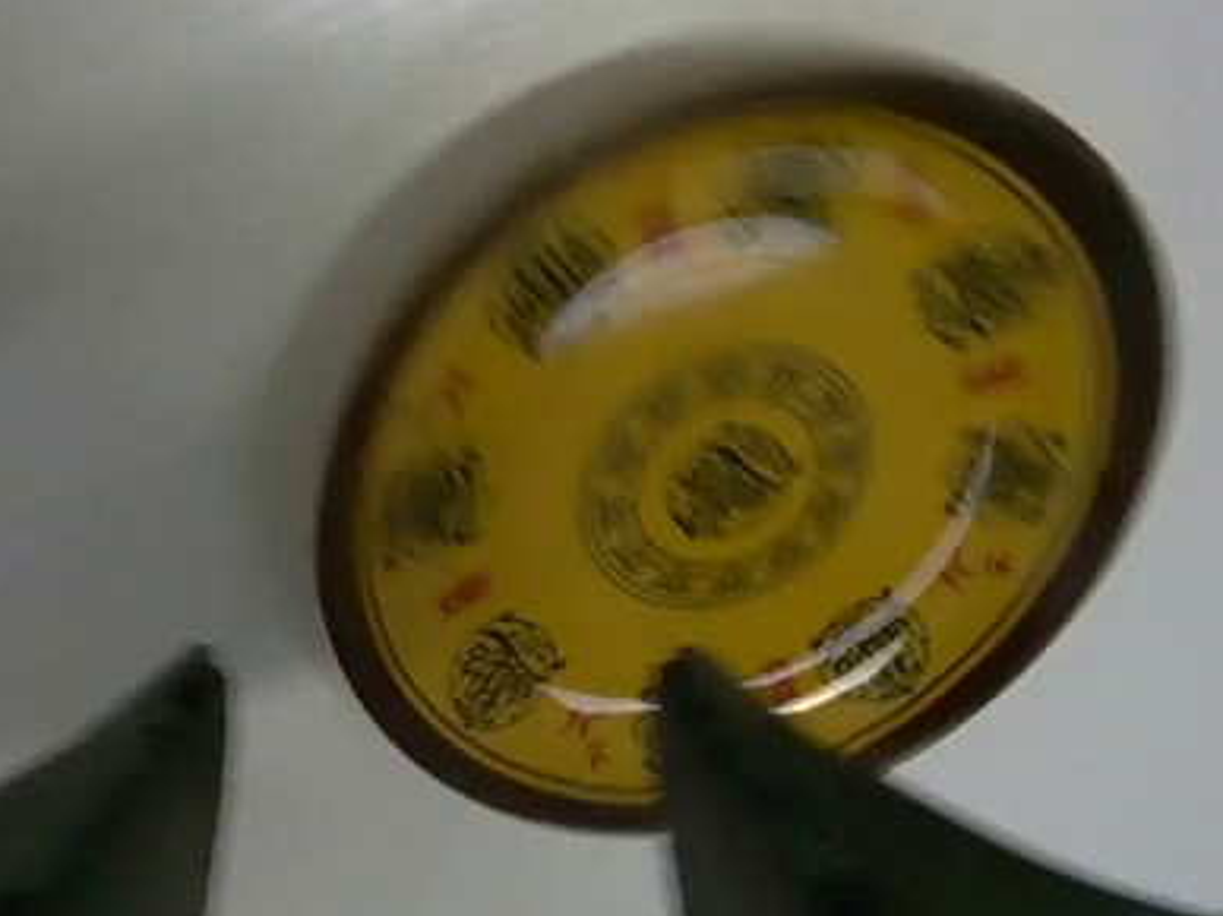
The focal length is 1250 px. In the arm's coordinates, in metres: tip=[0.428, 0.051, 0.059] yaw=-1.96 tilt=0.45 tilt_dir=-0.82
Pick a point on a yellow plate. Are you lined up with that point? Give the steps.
Yellow plate: at (744, 456)
Going straight down, the gripper lands at: (373, 490)
Error right in the picture ≈ 0.061 m
Error up in the picture ≈ 0.000 m
Picture right, in the arm's axes = (cos(yaw), sin(yaw)) = (cos(-1.96), sin(-1.96)) = (-0.379, -0.925)
Picture up, in the arm's axes = (-sin(yaw), cos(yaw)) = (0.925, -0.379)
Move = error right × picture right + error up × picture up = 0.061 × (-0.379, -0.925) + 0.000 × (0.925, -0.379) = (-0.023, -0.056) m
New position = tip + move = (0.428, 0.051) + (-0.023, -0.056) = (0.405, -0.005) m
Distance to move = √((-0.023)² + (-0.056)²) = 0.061 m
Lined up (within 0.02 m)? 0.061 ≥ 0.02, so no
